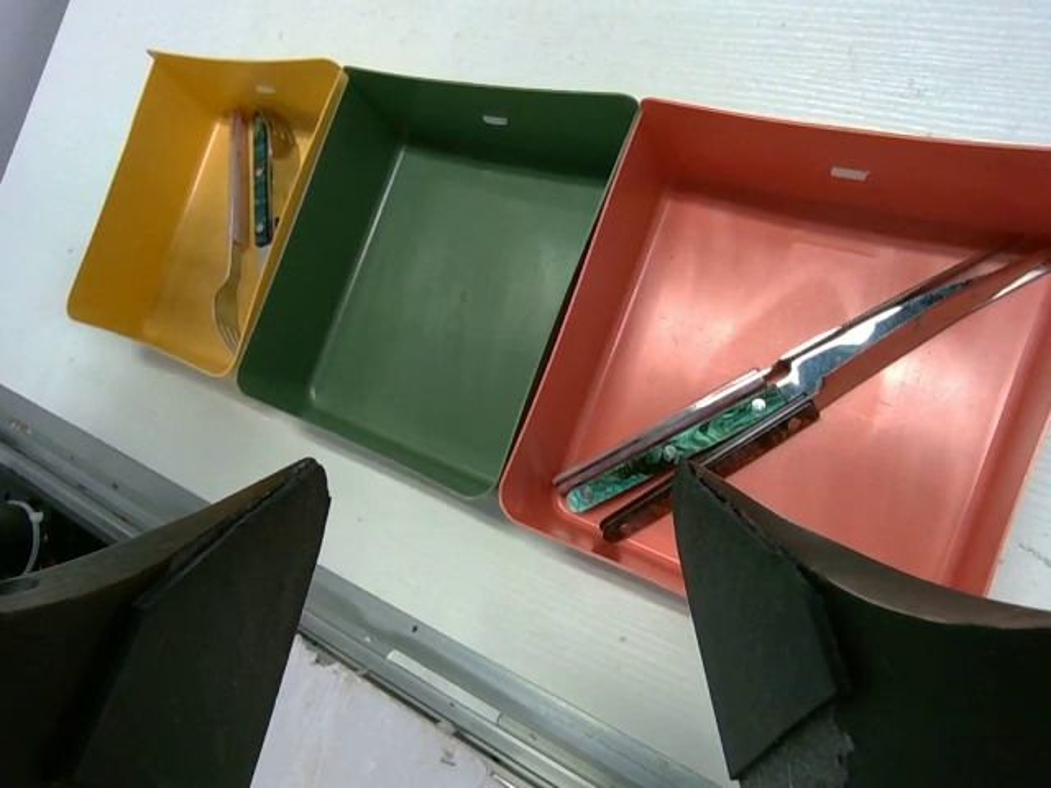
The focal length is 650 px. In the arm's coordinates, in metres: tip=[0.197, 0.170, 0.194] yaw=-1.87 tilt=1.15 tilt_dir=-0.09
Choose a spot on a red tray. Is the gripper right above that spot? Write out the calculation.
Red tray: at (749, 233)
Spot straight below the gripper: (670, 513)
Error right in the image: about 0.047 m
Error up in the image: about 0.137 m
Image right, in the arm's axes = (cos(yaw), sin(yaw)) = (cos(-1.87), sin(-1.87)) = (-0.295, -0.956)
Image up, in the arm's axes = (-sin(yaw), cos(yaw)) = (0.956, -0.295)
Move = error right * image right + error up * image up = 0.047 * (-0.295, -0.956) + 0.137 * (0.956, -0.295) = (0.117, -0.085) m
Target = tip + move = (0.197, 0.170) + (0.117, -0.085) = (0.314, 0.085) m
Length of the move = sqrt(0.117^2 + (-0.085)^2) = 0.145 m
Lined up (within 0.02 m)? 0.145 >= 0.02, so no
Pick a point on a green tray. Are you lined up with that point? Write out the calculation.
Green tray: at (411, 312)
Spot straight below the gripper: (670, 513)
Error right in the image: about -0.153 m
Error up in the image: about 0.124 m
Image right, in the arm's axes = (cos(yaw), sin(yaw)) = (cos(-1.87), sin(-1.87)) = (-0.295, -0.956)
Image up, in the arm's axes = (-sin(yaw), cos(yaw)) = (0.956, -0.295)
Move = error right * image right + error up * image up = -0.153 * (-0.295, -0.956) + 0.124 * (0.956, -0.295) = (0.164, 0.110) m
Target = tip + move = (0.197, 0.170) + (0.164, 0.110) = (0.361, 0.280) m
Length of the move = sqrt(0.164^2 + 0.110^2) = 0.197 m
Lined up (within 0.02 m)? 0.197 >= 0.02, so no
